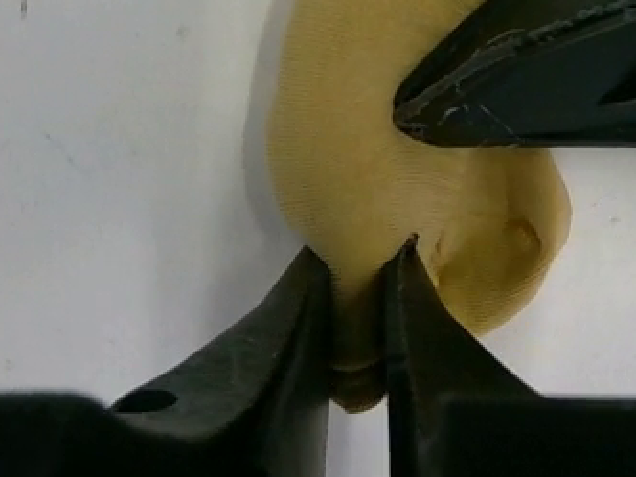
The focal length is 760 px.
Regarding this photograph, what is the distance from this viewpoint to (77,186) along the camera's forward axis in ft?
0.50

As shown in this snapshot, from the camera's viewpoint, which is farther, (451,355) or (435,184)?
(435,184)

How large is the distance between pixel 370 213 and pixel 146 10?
0.06 meters

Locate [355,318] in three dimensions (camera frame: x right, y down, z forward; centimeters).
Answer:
(0.7, 1.3, 12.9)

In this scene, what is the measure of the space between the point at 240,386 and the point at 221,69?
0.254ft

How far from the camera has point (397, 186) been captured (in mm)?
133

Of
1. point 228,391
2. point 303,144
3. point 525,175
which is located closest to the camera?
point 228,391

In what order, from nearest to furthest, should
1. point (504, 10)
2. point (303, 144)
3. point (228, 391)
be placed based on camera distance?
point (228, 391) < point (504, 10) < point (303, 144)

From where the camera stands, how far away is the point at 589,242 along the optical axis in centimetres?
16.9

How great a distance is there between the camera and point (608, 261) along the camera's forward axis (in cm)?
17.1

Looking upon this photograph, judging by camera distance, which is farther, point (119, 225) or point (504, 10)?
point (119, 225)

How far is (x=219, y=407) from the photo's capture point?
7.3cm

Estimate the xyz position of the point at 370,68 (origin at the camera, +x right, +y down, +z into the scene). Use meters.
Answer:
(0.009, -0.029, 0.126)

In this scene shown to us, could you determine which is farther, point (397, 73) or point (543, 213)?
point (543, 213)

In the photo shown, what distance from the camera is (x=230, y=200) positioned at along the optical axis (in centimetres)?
15.5

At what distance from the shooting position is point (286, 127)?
5.24 inches

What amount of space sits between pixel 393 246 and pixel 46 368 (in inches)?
3.32

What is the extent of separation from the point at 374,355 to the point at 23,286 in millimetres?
76

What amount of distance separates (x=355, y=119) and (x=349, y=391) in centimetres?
4.7

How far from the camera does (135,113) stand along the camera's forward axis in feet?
0.48

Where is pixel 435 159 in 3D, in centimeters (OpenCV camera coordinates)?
(2.2, -1.5, 13.8)

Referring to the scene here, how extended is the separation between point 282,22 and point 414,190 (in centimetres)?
4.0

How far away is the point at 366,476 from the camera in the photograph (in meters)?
0.20
